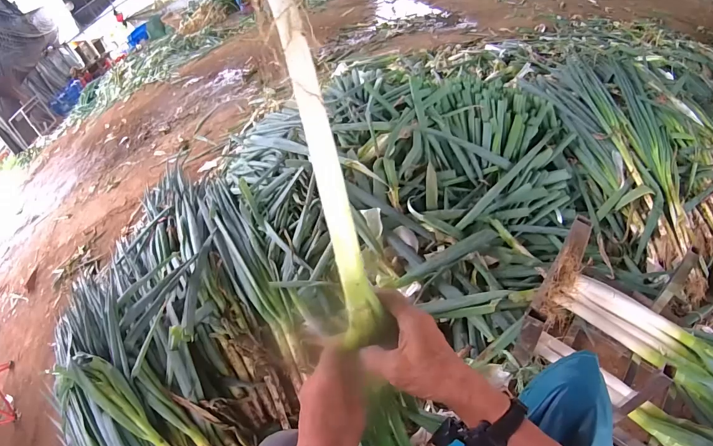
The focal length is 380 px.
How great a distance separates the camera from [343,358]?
0.375 meters

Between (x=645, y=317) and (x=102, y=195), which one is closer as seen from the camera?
(x=645, y=317)

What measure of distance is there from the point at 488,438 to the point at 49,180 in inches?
156.78

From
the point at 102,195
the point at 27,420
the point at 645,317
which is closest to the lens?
the point at 645,317

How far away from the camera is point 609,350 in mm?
831

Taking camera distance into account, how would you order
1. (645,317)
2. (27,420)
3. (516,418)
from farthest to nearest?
1. (27,420)
2. (645,317)
3. (516,418)

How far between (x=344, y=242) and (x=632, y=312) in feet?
2.356

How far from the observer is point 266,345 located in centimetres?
100.1

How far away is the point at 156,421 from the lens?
0.751 meters

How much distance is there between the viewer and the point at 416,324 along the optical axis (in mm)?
350

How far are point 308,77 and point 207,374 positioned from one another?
881 mm

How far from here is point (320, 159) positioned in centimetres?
34.3

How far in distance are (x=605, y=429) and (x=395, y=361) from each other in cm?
31.2

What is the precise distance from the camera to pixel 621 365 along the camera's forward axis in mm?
807

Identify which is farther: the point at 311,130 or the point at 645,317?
the point at 645,317

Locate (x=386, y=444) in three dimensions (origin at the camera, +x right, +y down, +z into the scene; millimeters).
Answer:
(45, 291, 448)

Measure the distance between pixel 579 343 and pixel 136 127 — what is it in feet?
10.876

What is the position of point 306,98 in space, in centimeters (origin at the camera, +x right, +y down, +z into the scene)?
(-4.2, -11.2, 32.6)

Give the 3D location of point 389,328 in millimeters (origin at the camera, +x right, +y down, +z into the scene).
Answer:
(34, 107, 380)

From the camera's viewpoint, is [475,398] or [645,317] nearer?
[475,398]

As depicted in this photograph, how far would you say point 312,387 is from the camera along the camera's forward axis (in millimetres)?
351

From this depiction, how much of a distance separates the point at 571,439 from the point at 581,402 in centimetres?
4.9

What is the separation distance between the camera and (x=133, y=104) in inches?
128.95
